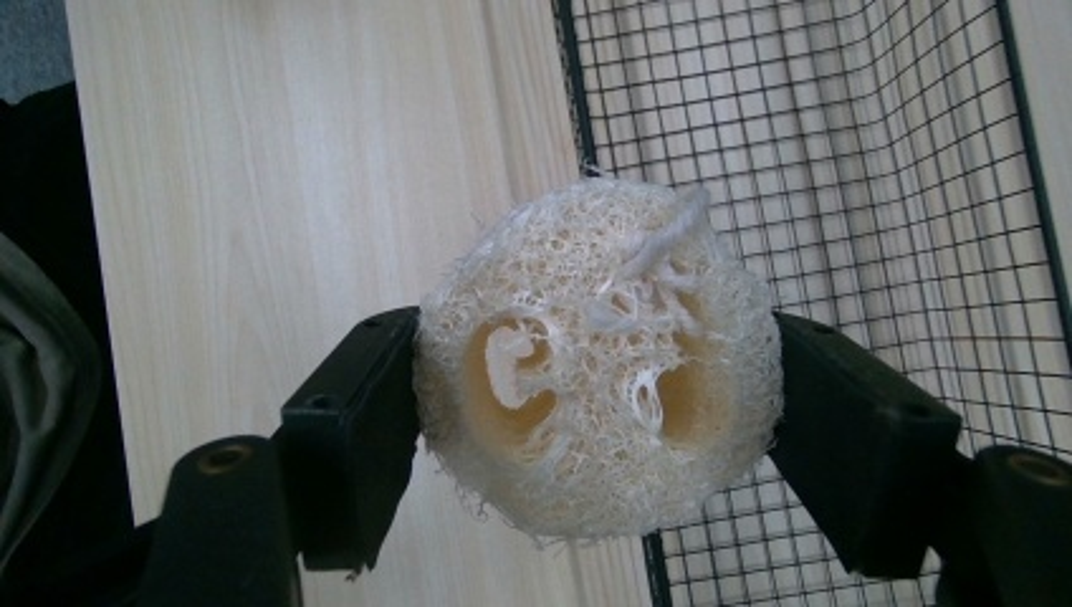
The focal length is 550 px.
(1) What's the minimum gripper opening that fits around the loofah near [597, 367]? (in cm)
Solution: 5.4
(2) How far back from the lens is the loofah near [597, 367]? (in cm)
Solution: 7.5
